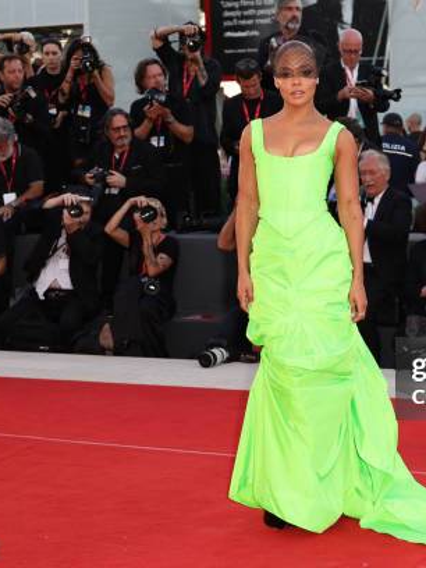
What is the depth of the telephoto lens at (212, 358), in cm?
711.3
